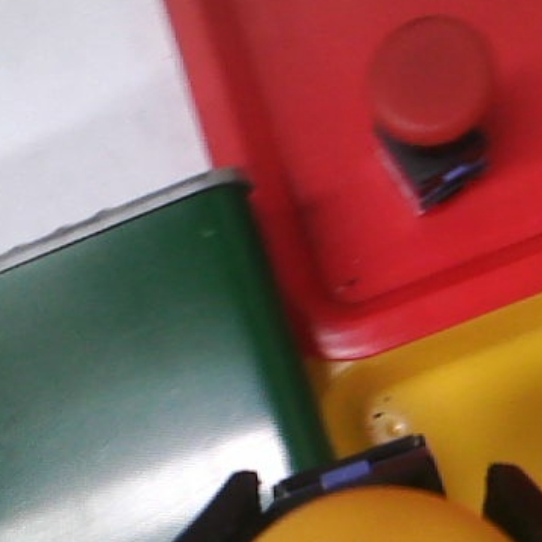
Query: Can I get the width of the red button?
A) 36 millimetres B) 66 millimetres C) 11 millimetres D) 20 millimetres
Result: A)
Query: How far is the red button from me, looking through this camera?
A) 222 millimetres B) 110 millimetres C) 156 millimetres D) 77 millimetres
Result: A)
